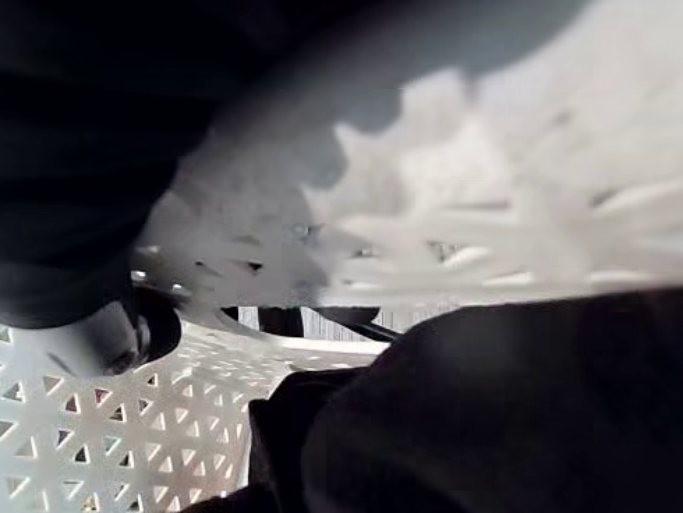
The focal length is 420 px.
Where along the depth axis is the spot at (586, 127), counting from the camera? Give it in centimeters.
That's 4.7 centimeters.
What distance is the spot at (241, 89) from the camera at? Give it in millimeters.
The depth is 52 millimeters.
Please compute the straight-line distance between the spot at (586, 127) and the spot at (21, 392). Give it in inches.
About 6.1 inches.
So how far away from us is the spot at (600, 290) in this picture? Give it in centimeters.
About 6.6 centimeters.
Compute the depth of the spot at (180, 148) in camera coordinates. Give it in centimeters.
It's 5.5 centimeters away.
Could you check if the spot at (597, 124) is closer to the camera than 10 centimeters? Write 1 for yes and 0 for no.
1
